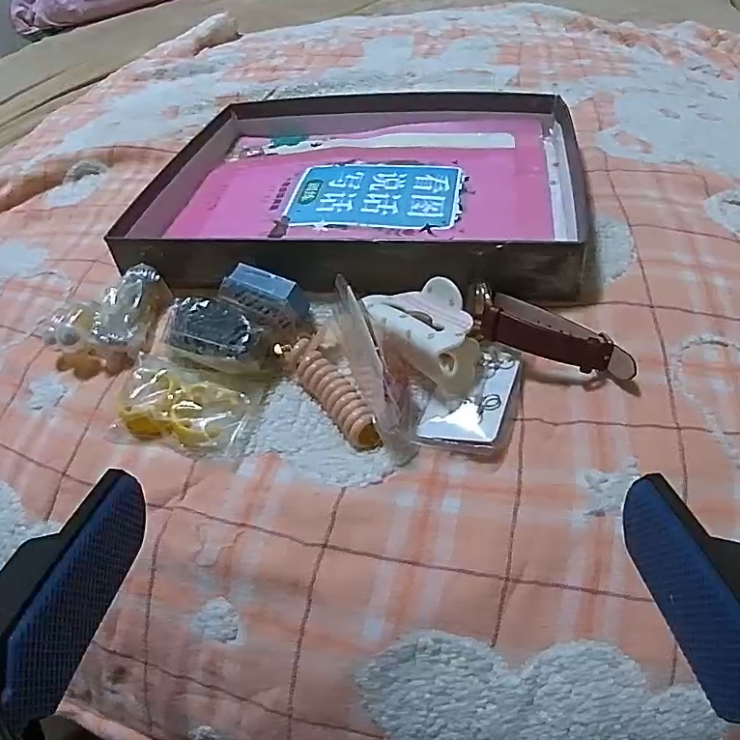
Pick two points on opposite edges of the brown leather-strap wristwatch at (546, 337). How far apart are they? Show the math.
True size ≈ 9.3 cm
Opposite edges: (467, 304), (635, 375)
Apparent size = sqrt((635 - 467)^2 + (375 - 304)^2) = 182 px
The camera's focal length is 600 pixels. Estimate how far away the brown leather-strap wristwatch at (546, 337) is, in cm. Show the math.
Depth = focal length * true size / apparent size = 600 * 9.3 / 182 = 30.7 cm
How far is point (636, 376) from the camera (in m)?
0.27
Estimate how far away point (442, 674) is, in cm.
19.9
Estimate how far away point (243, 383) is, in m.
0.31
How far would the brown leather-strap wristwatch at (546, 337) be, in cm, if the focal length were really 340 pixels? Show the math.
Depth = focal length * true size / apparent size = 340 * 9.3 / 182 = 17.4 cm
